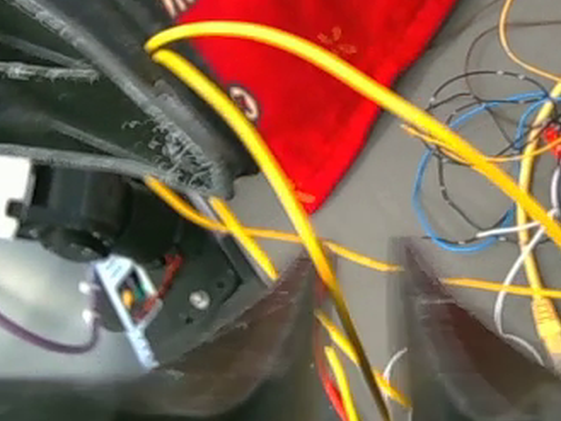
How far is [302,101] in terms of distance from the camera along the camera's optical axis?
0.506 m

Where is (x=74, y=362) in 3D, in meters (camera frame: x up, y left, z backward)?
(-0.138, 0.187, -0.657)

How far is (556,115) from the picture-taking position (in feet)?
1.372

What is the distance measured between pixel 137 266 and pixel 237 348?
0.545 metres

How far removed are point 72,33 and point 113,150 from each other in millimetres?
31

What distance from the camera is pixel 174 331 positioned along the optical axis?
1.885 feet

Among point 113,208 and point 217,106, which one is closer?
point 217,106

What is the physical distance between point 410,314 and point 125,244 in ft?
1.515

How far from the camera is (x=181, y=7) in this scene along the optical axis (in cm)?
51.0

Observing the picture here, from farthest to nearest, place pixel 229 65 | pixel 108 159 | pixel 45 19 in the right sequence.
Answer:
pixel 229 65, pixel 108 159, pixel 45 19

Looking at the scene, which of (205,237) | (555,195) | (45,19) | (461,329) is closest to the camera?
(461,329)

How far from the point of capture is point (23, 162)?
48.5 cm

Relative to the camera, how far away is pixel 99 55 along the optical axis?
134mm

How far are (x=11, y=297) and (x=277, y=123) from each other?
1.278ft

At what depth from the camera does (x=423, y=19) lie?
47.8 cm

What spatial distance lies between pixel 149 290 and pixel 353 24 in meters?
0.288

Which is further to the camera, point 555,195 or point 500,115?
point 500,115

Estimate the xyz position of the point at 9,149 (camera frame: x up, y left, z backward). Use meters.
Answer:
(0.015, 0.063, -0.166)

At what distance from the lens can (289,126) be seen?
51.6 cm

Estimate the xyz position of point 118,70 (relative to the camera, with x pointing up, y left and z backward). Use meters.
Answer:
(0.028, 0.031, -0.134)

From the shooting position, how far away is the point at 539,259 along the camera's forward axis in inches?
15.92

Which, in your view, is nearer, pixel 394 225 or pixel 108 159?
pixel 108 159

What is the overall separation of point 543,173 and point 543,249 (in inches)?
2.00
